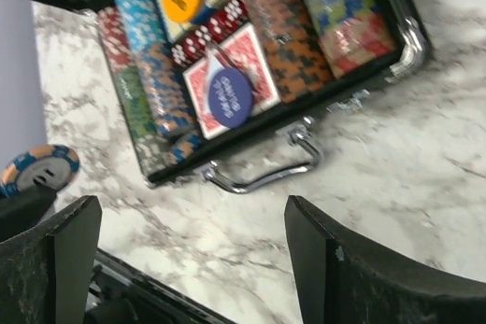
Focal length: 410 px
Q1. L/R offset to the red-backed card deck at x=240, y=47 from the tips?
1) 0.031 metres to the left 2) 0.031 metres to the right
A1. 2) 0.031 metres to the right

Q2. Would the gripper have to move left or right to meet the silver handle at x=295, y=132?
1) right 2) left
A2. 1) right

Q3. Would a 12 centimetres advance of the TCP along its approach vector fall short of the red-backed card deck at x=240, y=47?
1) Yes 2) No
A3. 1) Yes

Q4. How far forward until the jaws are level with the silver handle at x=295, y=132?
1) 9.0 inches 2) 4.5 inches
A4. 2) 4.5 inches

